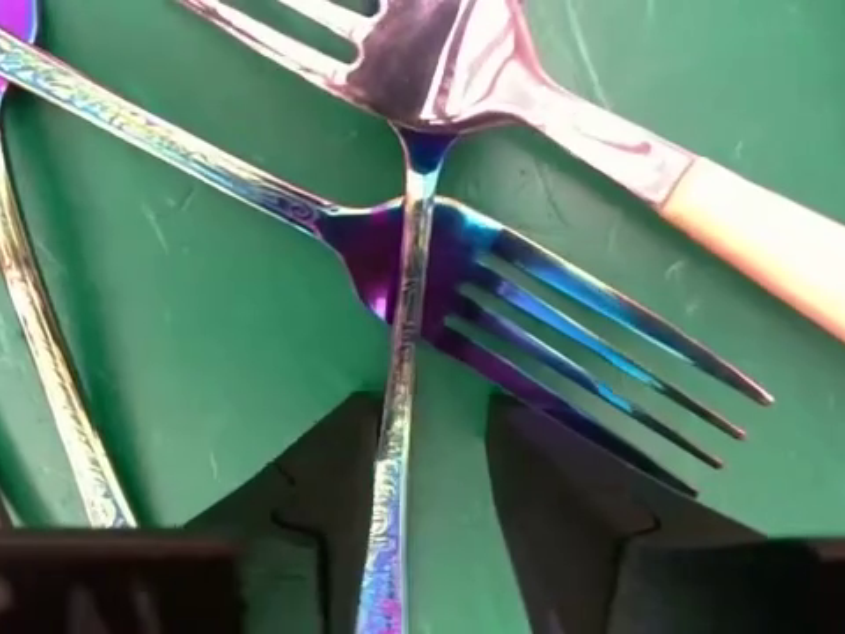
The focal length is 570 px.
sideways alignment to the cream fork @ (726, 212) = Right: 1.7 in.
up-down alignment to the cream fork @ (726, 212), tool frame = Up: 1.6 in.
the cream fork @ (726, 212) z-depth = 3.4 in.
